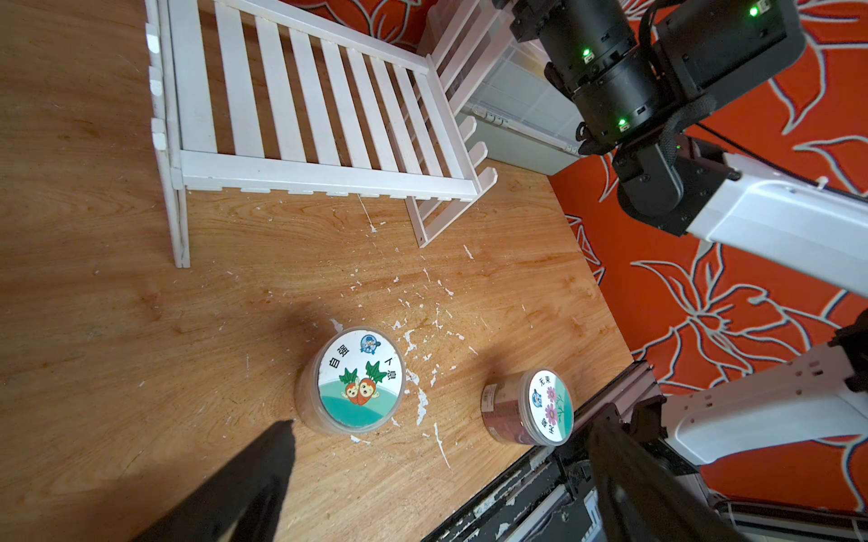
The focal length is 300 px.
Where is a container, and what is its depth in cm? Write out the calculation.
Position in the image: (351, 385)
Edge pixels: (316, 355), (391, 417)
Span in pixels = sqrt((391 - 316)^2 + (417 - 355)^2) = 97 px
True span ≈ 8.1 cm
Distance from the camera = focal length * true span / span in pixels = 300 * 8.1 / 97 = 25.1 cm
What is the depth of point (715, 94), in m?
0.209
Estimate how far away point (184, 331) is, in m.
0.277
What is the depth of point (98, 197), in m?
0.280
